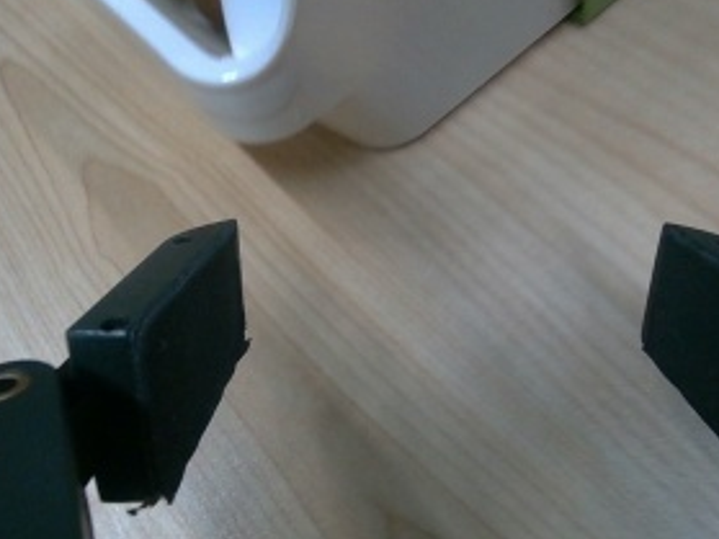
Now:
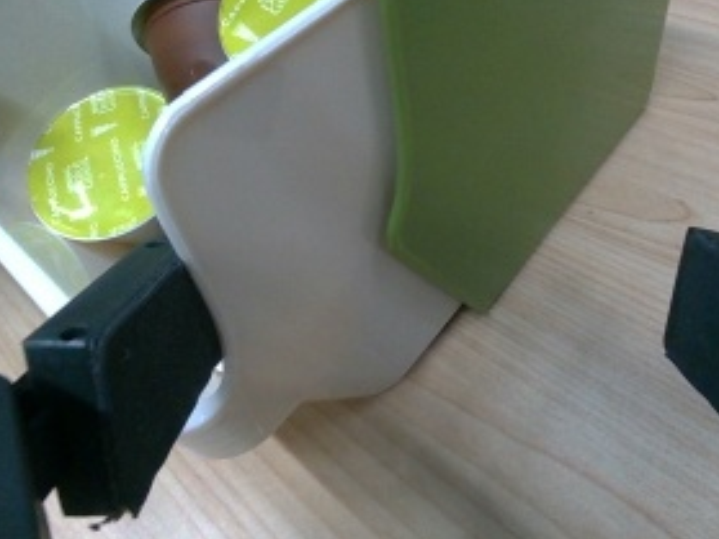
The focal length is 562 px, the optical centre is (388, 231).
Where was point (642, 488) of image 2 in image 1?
out of view
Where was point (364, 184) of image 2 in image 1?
out of view
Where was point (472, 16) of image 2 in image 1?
out of view
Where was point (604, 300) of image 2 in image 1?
[695, 31]
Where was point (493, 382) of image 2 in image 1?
[594, 76]
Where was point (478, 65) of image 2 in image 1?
out of view
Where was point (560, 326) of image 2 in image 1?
[655, 44]
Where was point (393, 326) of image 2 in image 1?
out of view
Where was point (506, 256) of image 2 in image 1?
out of view
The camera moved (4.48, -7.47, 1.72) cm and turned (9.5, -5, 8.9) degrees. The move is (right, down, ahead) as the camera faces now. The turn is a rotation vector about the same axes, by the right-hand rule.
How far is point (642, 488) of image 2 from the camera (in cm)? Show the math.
In image 1: out of view, so can't triangulate
Depth ~ 13.8 cm
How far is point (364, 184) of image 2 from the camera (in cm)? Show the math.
In image 1: out of view, so can't triangulate
Depth ~ 9.2 cm
